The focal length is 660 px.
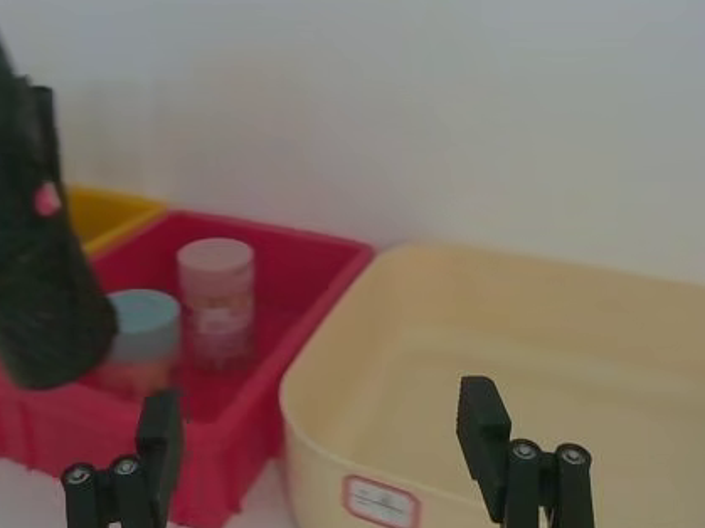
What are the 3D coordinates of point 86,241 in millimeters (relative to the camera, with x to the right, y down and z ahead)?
(-230, -20, 556)

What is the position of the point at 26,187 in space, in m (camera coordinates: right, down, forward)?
(-0.106, -0.025, 0.207)

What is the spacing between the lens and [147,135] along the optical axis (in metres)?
0.526

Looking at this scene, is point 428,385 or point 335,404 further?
point 428,385

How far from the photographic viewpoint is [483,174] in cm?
45.1

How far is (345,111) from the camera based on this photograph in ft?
1.525

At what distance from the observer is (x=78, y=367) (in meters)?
0.238

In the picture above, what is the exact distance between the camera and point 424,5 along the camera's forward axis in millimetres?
418

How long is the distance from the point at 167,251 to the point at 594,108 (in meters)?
0.320

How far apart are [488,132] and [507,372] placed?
16.3 cm

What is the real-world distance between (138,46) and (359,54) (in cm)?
17.9

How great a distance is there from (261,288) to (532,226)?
0.673ft

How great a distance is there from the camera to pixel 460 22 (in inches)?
16.36

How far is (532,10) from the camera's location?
0.399 m

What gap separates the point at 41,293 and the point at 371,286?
248mm

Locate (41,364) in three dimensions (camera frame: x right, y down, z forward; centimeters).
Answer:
(-11.3, 3.6, 23.1)

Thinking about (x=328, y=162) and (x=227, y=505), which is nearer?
(x=227, y=505)

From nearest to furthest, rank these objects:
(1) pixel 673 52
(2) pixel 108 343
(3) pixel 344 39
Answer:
(2) pixel 108 343
(1) pixel 673 52
(3) pixel 344 39

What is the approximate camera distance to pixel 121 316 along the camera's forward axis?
0.350 metres

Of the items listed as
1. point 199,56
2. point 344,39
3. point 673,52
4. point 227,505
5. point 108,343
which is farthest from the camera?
point 199,56

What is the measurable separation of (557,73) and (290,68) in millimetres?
178

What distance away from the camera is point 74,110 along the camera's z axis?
21.26 inches

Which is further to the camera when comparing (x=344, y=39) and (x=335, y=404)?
(x=344, y=39)
